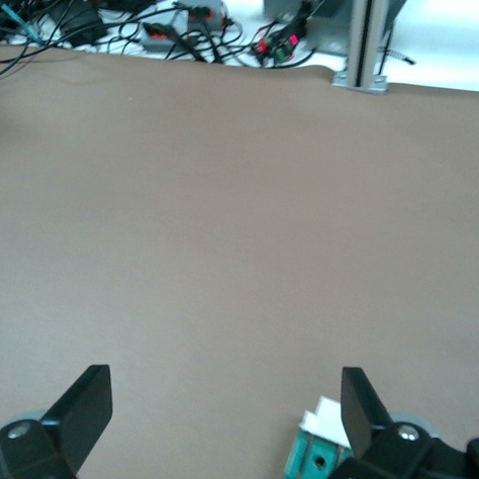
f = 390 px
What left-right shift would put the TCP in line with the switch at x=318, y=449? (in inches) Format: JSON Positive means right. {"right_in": 2.3}
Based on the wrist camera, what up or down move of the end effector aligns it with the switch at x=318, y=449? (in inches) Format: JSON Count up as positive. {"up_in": -3.8}
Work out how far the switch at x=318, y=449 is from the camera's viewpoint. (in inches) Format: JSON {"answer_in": 11.0}
